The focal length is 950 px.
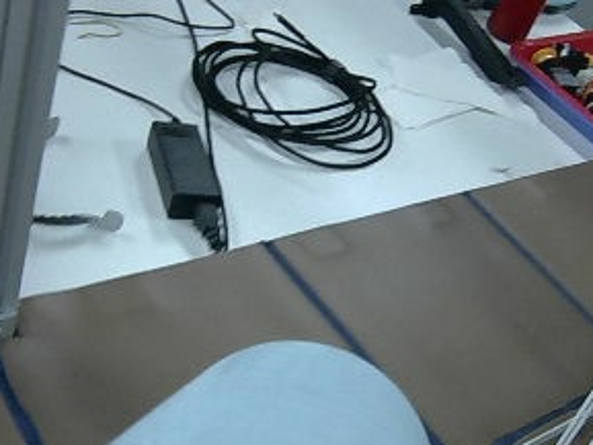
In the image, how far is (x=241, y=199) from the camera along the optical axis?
91.8 cm

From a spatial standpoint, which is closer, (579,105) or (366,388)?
(366,388)

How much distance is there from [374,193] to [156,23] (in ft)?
1.070

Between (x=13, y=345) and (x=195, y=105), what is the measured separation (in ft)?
1.486

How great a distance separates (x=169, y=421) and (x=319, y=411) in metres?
0.026

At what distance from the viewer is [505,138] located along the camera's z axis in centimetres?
116.4

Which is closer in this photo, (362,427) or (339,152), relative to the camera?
(362,427)

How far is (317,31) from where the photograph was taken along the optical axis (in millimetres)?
1210

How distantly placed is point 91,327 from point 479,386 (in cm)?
28.6

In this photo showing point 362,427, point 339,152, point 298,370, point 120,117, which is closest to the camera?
point 362,427

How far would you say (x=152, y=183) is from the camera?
896 mm

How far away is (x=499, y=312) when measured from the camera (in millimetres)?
781

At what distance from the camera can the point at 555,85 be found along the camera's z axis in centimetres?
124.2

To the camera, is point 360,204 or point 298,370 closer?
point 298,370

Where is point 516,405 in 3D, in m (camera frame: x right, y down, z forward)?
(0.166, 0.138, 0.702)

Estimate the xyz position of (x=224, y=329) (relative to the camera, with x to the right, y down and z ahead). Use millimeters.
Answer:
(-50, 75, 673)

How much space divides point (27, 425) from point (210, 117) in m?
0.494

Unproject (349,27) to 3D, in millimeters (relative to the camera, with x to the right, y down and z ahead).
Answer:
(70, -251, 1243)

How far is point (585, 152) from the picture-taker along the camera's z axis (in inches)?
46.83

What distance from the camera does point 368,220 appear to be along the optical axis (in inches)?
32.36

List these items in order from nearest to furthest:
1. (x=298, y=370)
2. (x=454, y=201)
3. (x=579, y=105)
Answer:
(x=298, y=370)
(x=454, y=201)
(x=579, y=105)

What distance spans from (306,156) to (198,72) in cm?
14.9

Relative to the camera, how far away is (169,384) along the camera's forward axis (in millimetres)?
622
